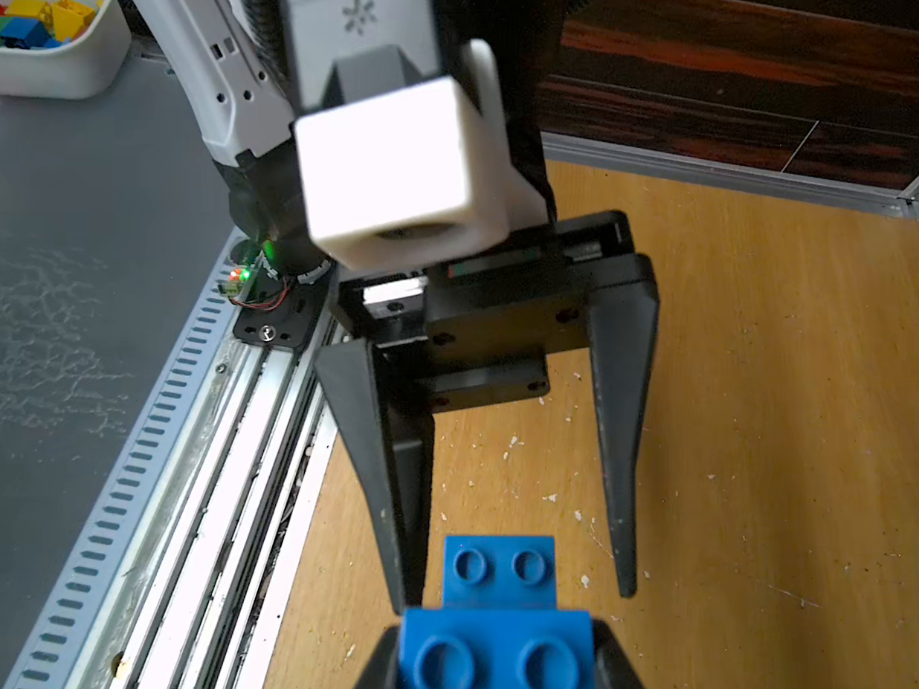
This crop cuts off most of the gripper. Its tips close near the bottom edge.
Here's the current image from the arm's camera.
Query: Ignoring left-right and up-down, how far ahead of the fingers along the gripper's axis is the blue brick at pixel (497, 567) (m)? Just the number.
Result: 0.009
